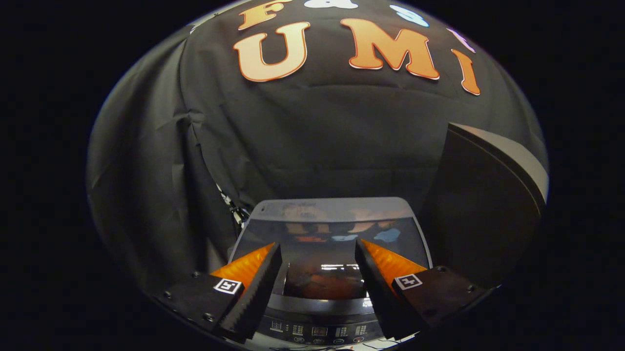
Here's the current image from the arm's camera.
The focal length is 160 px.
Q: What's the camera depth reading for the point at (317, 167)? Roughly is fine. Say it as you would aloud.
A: six hundred twenty-eight millimetres
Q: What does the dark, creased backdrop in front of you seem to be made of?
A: It seems to be made of fabric.
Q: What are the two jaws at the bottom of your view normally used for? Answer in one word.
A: Gripping
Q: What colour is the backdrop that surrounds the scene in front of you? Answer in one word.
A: Black
